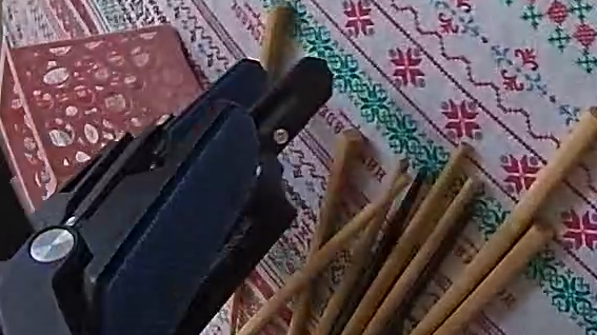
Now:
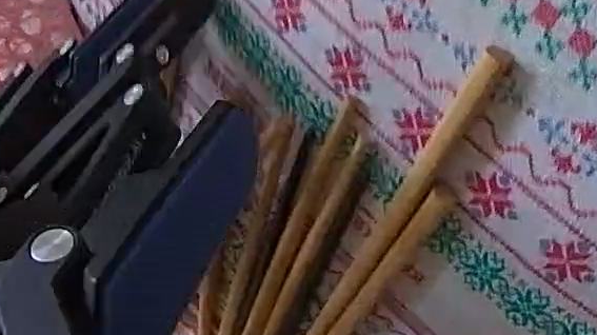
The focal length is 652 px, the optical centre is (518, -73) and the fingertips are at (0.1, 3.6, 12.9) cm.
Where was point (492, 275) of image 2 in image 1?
[577, 298]
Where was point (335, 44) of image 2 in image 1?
[451, 99]
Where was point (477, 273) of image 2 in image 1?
[564, 296]
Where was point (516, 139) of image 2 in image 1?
out of view
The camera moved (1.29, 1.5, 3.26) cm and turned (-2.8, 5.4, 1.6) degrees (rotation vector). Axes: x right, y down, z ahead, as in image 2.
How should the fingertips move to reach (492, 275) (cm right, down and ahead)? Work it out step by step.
In image 1: (577, 298)
Lens distortion: too large to triangulate
Estimated depth ≈ 17.9 cm
Right of the camera ≈ -0.8 cm
Down from the camera ≈ 10.6 cm
From the fingertips = (right, down, depth) - fingertips = (-0.8, 10.6, 17.9) - (0.1, 3.6, 12.9) = (-0.9, 7.0, 5.0) cm
Would closing now pinch that exact spot? no
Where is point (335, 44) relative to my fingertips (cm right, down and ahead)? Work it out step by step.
In image 1: (451, 99)
Lens distortion: too large to triangulate
Estimated depth ≈ 19.4 cm
Right of the camera ≈ -5.7 cm
Down from the camera ≈ 3.6 cm
From the fingertips = (right, down, depth) - fingertips = (-5.7, 3.6, 19.4) - (0.1, 3.6, 12.9) = (-5.8, 0.0, 6.5) cm
Would closing now pinch that exact spot? no
